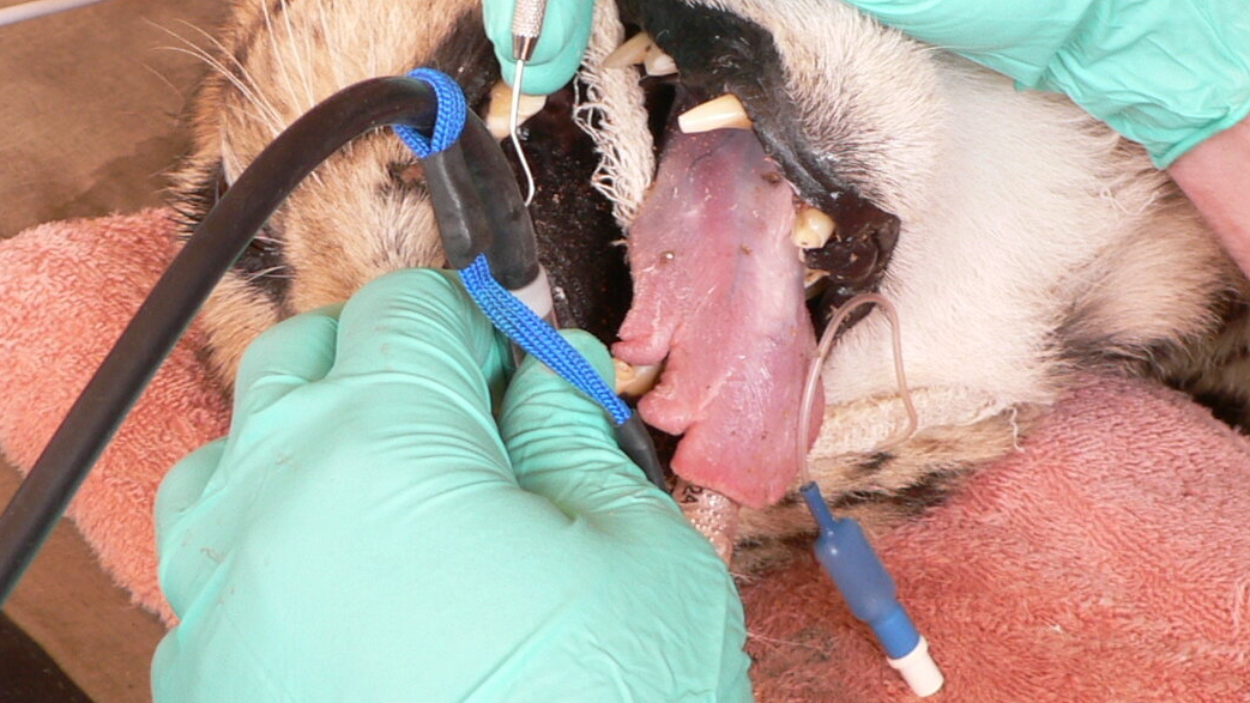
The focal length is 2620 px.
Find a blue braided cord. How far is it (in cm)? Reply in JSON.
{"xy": [490, 285], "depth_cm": 54.3}
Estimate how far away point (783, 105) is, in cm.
59.3
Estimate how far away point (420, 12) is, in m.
0.61
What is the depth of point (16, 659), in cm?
61.2
